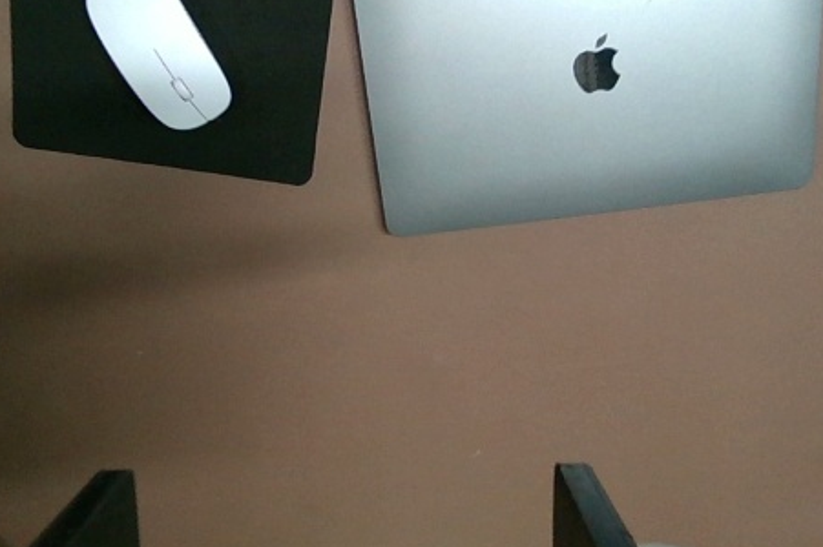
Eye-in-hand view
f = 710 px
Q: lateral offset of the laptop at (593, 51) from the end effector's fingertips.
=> 14cm right
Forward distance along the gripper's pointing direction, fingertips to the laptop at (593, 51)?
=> 31cm
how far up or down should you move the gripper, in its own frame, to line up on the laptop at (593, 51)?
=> 14cm up
